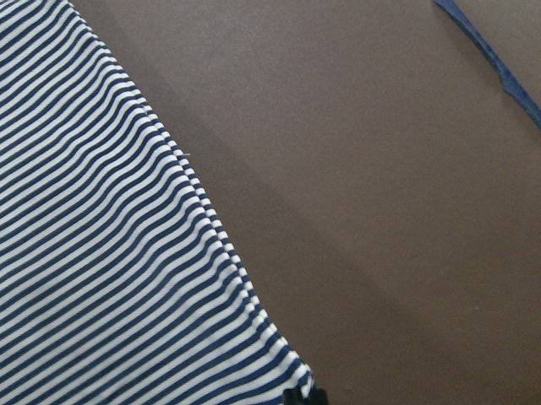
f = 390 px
What's the as-the-crow-flies distance from the point at (95,273) to the point at (140,90)? (Unit: centimeters) No need to be exact. Around 11 centimetres
Estimate the camera's range to the point at (90,244). (Unit: centimeters) No need to be exact. Around 19 centimetres
Tell me the distance from the viewpoint to the point at (95,273). (Unit: centimeters) No need to be exact. Around 19 centimetres
how far apart the point at (347,261) and the point at (90,244)
(Unit: centimeters) No need to be exact. Around 13 centimetres
